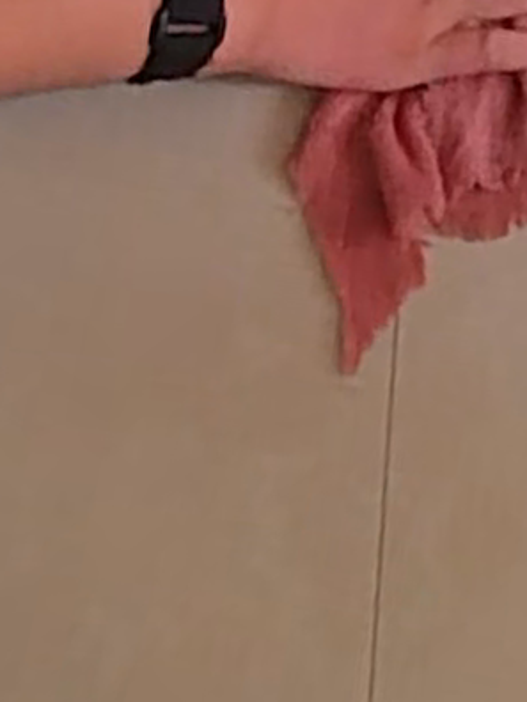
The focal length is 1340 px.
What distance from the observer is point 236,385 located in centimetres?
52.3

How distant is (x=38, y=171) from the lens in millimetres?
555

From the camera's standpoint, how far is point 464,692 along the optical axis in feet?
1.618

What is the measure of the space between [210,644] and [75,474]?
81mm

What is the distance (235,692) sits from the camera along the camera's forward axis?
19.66 inches

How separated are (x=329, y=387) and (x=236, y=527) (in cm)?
6.2

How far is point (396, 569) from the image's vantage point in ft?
1.641

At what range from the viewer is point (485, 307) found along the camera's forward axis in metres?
0.515

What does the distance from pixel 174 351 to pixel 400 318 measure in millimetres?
89

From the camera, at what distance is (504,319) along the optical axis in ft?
1.690

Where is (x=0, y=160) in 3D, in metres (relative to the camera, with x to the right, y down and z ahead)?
(-0.108, -0.079, 0.558)

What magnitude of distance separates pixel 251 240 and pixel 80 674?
0.172 metres

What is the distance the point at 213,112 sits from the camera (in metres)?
0.543

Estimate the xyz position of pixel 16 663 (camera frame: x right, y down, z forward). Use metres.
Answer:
(-0.087, 0.111, 0.506)

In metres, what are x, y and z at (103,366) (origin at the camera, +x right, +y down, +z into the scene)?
(-0.061, 0.005, 0.531)

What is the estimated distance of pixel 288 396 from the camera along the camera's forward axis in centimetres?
51.9

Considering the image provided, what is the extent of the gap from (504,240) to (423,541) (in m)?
0.119
